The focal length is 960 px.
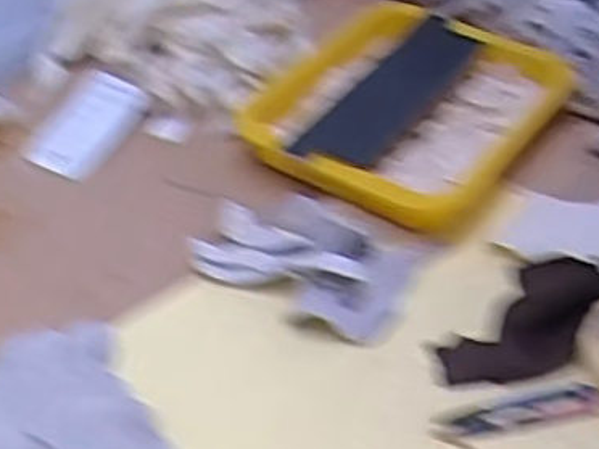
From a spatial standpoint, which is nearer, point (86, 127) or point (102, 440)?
point (102, 440)

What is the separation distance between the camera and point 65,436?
535 millimetres

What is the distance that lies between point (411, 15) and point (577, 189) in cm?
23.6

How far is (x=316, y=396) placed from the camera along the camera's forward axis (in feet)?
1.908

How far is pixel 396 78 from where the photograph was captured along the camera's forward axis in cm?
80.2

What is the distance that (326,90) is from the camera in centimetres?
80.5

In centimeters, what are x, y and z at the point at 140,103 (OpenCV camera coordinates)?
(-13.0, -9.9, 78.9)

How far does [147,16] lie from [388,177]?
31.1 centimetres

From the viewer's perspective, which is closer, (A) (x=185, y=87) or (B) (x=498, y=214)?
(B) (x=498, y=214)

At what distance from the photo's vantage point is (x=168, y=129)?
31.03 inches

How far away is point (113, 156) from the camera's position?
761 millimetres

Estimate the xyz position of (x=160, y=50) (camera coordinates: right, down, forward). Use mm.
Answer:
(-125, -156, 862)

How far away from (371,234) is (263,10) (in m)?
0.299

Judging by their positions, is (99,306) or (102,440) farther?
(99,306)

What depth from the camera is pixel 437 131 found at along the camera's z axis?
29.61 inches

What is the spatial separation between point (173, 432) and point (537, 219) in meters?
0.312

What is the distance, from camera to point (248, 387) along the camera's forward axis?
0.584 metres

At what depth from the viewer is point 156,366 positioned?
59.1 cm

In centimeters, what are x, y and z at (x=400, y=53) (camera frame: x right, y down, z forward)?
(8.7, -14.7, 82.4)

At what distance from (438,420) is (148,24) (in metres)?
0.478

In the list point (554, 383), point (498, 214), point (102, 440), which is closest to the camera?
point (102, 440)

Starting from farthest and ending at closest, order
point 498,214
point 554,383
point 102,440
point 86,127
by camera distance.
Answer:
1. point 86,127
2. point 498,214
3. point 554,383
4. point 102,440

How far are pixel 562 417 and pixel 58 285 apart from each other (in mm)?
336
